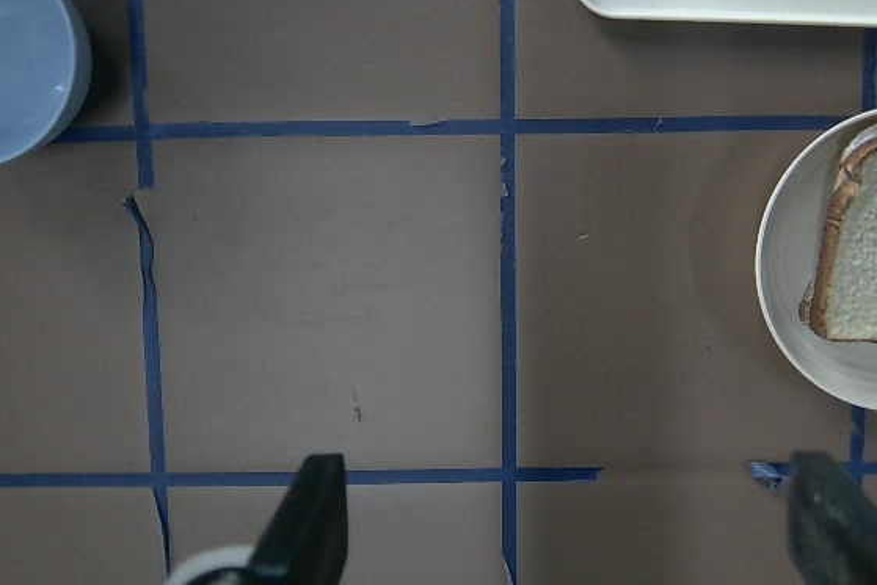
When adding a border on one side to centre the plate at (874, 377), which side gets the border, right or left?
right
To get the plate at (874, 377) out of the picture by the longest sideways route, do I slide it right or left?
left
